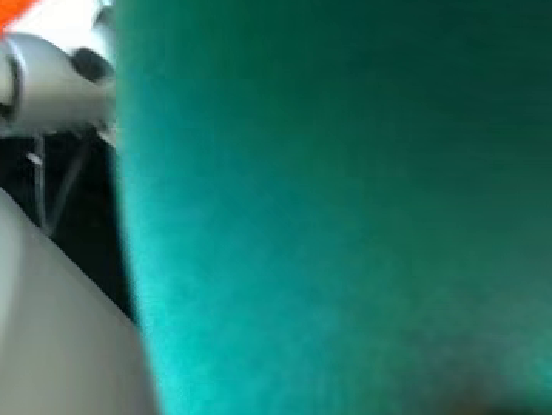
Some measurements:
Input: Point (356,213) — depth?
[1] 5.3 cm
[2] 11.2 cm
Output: [1] 5.3 cm
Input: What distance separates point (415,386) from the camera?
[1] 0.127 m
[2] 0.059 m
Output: [2] 0.059 m
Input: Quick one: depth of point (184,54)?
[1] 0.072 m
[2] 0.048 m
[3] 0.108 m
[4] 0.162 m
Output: [2] 0.048 m
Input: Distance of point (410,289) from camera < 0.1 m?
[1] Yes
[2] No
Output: [1] Yes
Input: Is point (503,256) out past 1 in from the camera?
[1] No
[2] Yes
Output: [2] Yes
